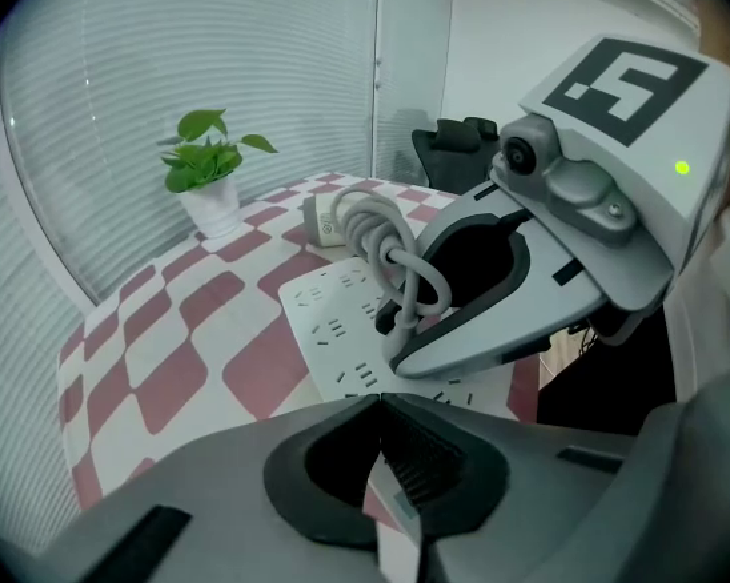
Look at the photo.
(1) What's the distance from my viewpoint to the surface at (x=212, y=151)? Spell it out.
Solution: twenty-five centimetres
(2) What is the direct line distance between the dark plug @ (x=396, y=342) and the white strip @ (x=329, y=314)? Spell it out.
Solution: seven centimetres
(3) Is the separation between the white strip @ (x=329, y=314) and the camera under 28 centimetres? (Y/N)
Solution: Y
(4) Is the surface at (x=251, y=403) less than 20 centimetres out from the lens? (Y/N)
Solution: Y
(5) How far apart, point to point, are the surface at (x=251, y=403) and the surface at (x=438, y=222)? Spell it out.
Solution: nineteen centimetres
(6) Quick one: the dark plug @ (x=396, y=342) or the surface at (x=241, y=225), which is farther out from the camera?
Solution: the surface at (x=241, y=225)
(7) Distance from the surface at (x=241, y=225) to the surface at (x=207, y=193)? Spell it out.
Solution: ten centimetres
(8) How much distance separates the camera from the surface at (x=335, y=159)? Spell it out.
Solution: sixty-eight centimetres
